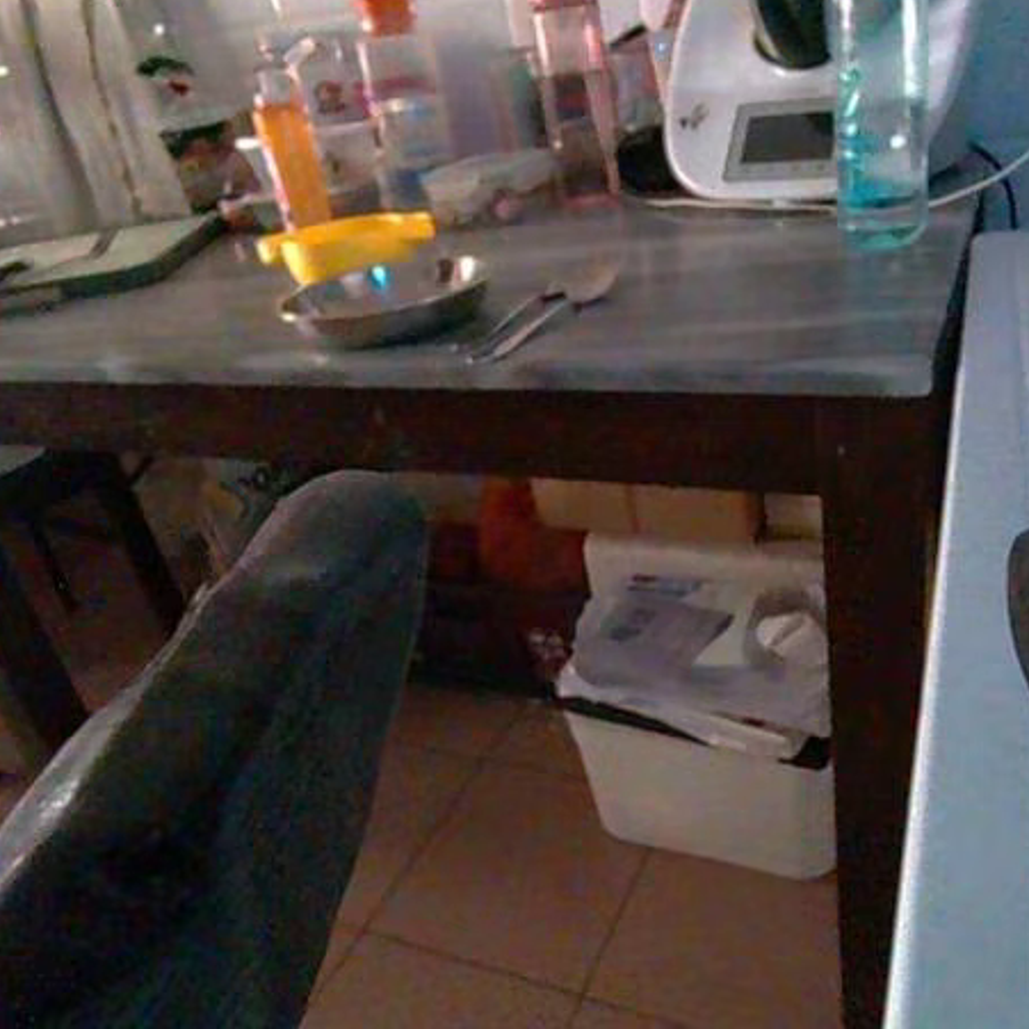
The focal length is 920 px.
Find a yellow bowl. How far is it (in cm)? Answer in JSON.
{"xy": [322, 252], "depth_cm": 71.3}
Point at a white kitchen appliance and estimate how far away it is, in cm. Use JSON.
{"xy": [749, 117], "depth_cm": 85.5}
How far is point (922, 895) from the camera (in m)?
0.184
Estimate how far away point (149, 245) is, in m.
1.037
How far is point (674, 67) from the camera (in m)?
0.906
